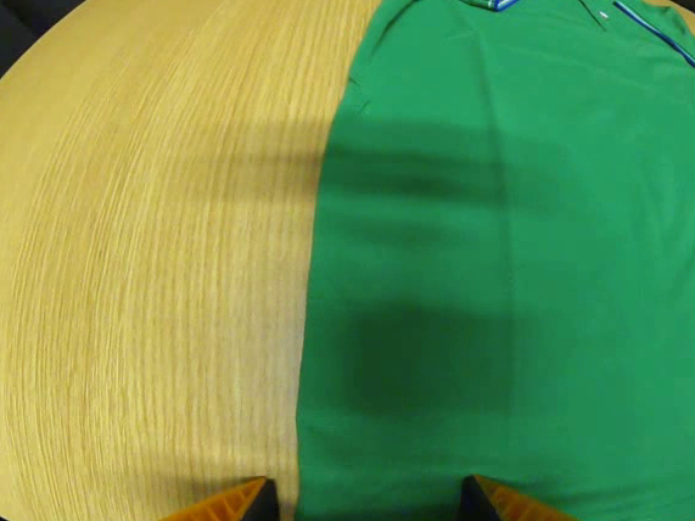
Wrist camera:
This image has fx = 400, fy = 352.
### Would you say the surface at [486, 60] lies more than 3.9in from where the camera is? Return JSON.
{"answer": true}

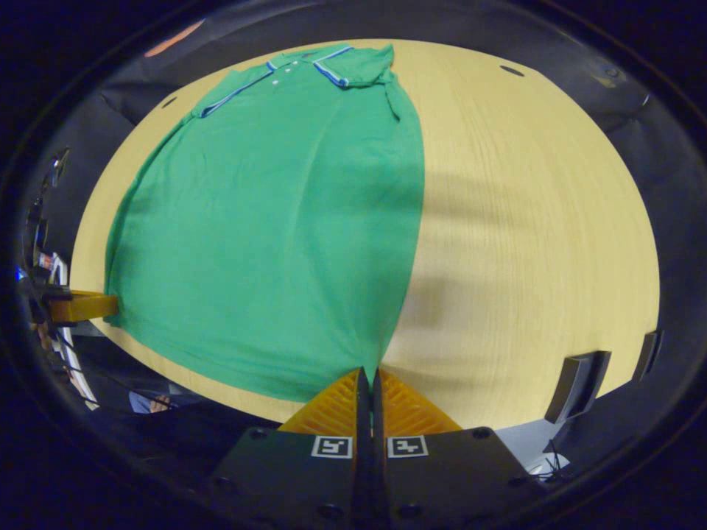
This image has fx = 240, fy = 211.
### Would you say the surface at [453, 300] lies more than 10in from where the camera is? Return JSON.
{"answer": false}

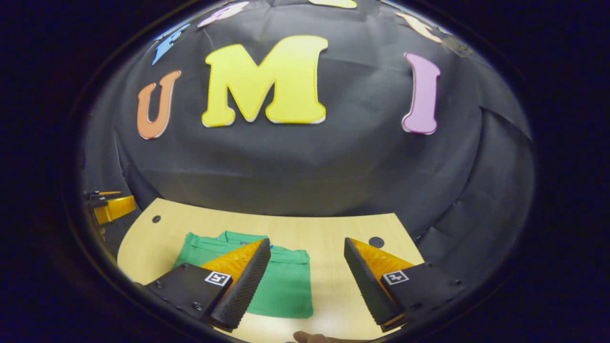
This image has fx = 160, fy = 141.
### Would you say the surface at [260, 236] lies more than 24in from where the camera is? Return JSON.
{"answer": false}

